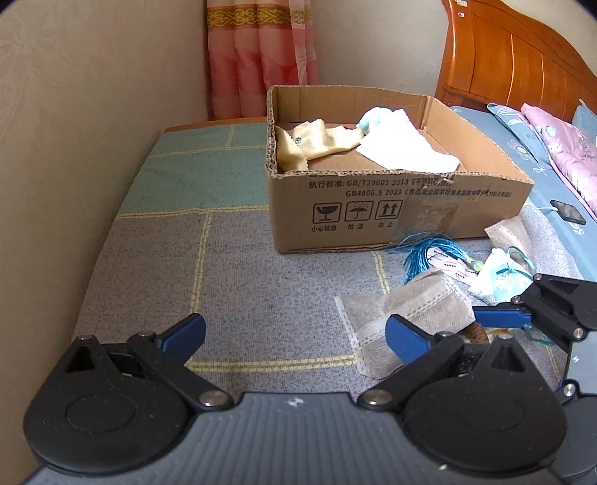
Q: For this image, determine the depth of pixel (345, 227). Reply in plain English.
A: It's 20.9 centimeters away.
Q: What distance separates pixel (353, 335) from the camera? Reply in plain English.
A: About 17.9 centimeters.
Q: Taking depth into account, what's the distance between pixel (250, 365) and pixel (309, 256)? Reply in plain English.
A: Roughly 9.8 centimeters in a straight line.
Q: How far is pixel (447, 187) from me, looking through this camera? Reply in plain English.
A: About 18.7 centimeters from the camera.
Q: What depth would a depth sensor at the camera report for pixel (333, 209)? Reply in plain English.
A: Approximately 19.4 centimeters.
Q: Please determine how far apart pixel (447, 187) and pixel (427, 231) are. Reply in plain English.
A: My estimate is 4.7 centimeters.
